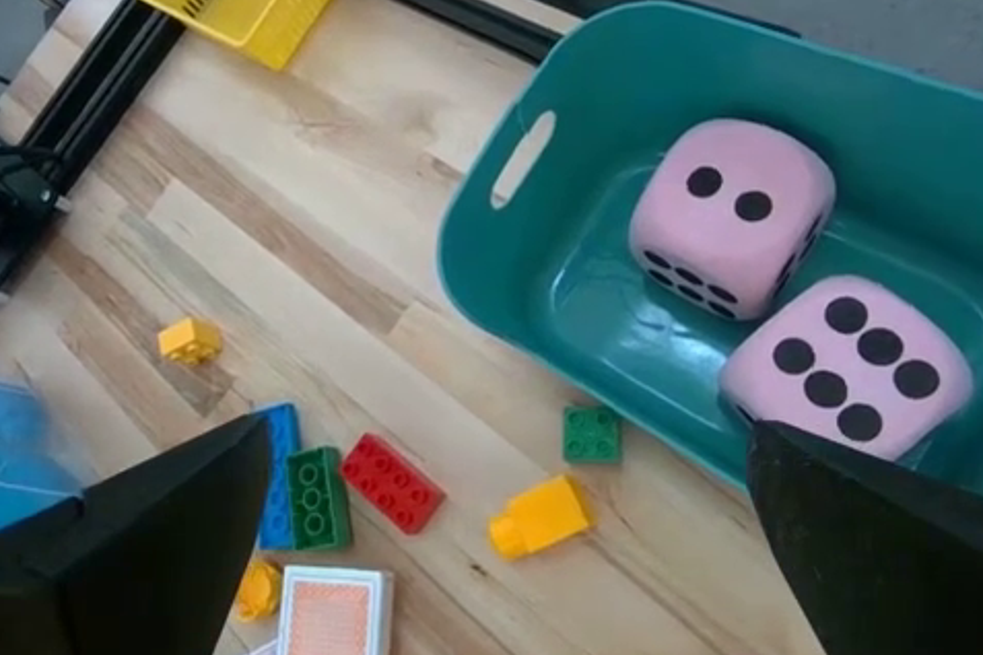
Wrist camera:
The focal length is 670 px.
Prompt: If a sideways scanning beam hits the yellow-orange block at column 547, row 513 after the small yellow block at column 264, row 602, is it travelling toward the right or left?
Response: right

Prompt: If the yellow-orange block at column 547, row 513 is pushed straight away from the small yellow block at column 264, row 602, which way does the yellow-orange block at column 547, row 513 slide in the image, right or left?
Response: right

